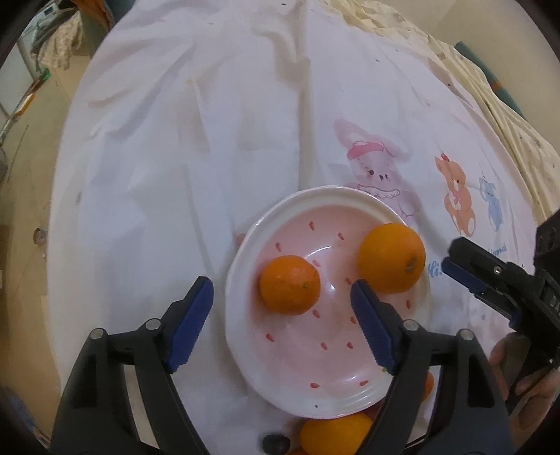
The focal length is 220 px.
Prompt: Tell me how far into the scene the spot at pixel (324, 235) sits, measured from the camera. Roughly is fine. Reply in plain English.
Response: Looks like 18 cm.

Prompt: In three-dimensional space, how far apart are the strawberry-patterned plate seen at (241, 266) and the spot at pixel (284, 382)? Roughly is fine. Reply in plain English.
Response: ~9 cm

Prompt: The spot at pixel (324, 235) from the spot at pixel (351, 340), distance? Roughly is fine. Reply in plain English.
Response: The distance is about 10 cm.

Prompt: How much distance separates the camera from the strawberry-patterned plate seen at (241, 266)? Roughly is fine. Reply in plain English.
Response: The camera is 14 cm from the strawberry-patterned plate seen at (241, 266).

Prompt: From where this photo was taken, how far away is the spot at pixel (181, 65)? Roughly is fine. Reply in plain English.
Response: Roughly 18 cm.

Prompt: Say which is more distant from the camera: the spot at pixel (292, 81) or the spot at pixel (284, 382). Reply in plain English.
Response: Farther: the spot at pixel (292, 81)

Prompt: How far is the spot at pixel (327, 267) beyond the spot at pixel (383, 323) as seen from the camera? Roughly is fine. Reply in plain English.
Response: 11 cm behind.

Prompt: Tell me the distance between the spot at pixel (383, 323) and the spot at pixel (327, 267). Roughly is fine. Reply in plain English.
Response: ~11 cm

